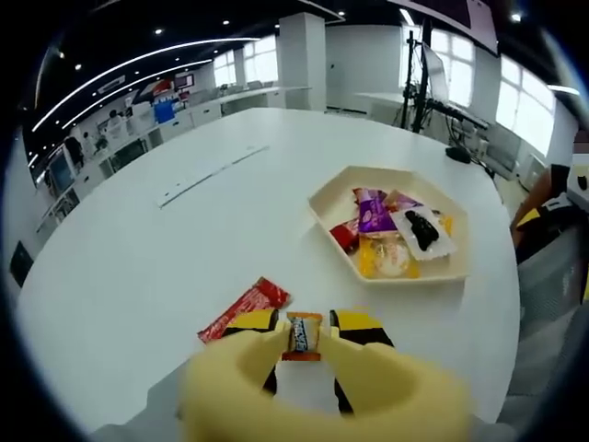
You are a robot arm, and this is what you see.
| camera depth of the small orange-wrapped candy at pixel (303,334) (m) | 0.115 |
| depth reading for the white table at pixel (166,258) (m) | 0.203 |
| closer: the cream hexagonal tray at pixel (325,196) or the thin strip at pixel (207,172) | cream hexagonal tray |
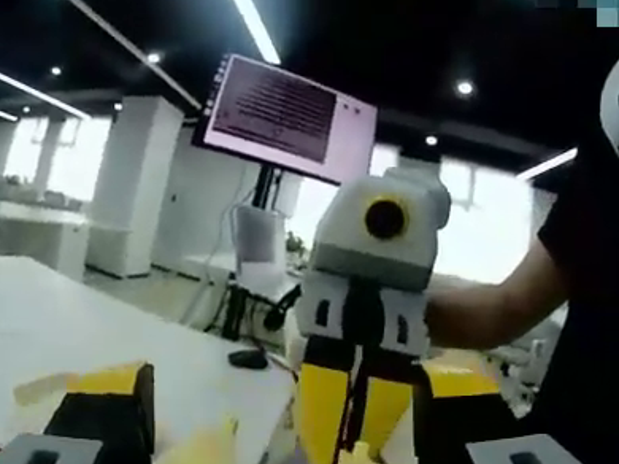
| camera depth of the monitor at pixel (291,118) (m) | 1.016 |
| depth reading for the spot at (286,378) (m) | 0.702 |
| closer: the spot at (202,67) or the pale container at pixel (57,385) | pale container at pixel (57,385) |
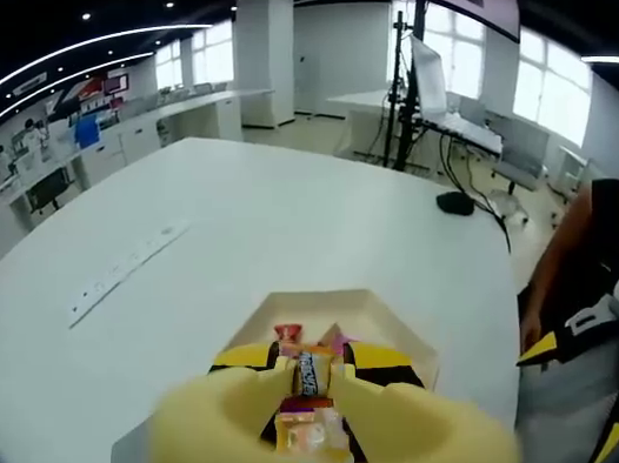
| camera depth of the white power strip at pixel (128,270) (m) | 0.327 |
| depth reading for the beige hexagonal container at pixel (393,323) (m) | 0.242 |
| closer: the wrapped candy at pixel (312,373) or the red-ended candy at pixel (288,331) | wrapped candy |
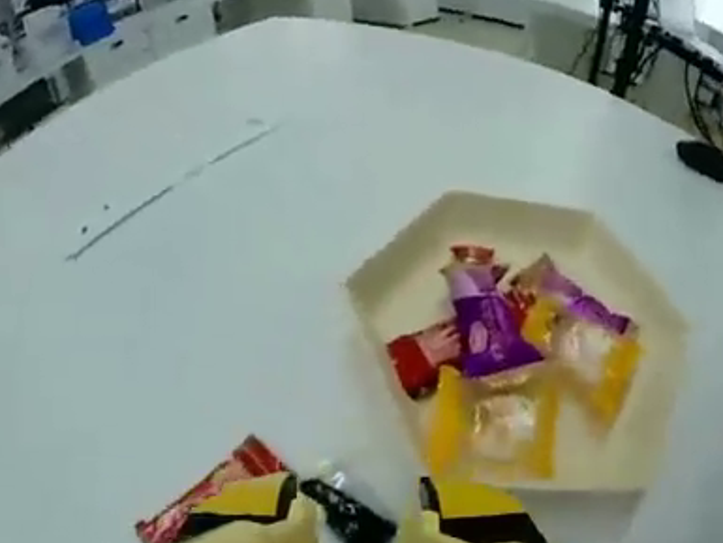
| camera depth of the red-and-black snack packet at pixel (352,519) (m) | 0.153 |
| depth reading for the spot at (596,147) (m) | 0.386 |
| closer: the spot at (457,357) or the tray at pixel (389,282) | spot at (457,357) |
